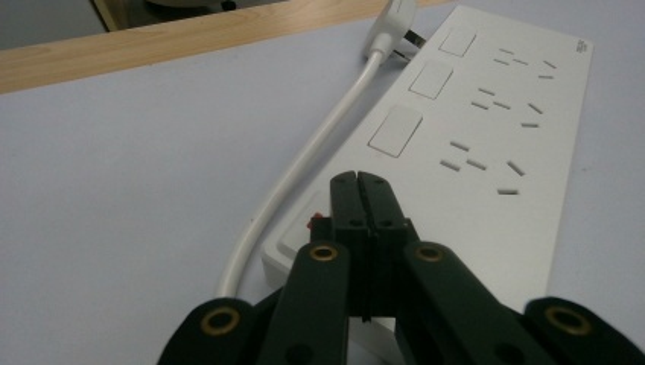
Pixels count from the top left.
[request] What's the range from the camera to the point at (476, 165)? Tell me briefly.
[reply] The camera sees the point at (476, 165) at a depth of 13.3 centimeters.
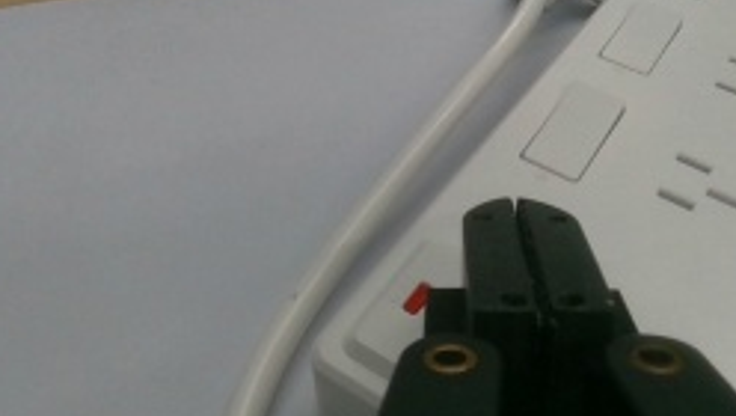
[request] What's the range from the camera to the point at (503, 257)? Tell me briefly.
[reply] The camera sees the point at (503, 257) at a depth of 8.7 centimeters.
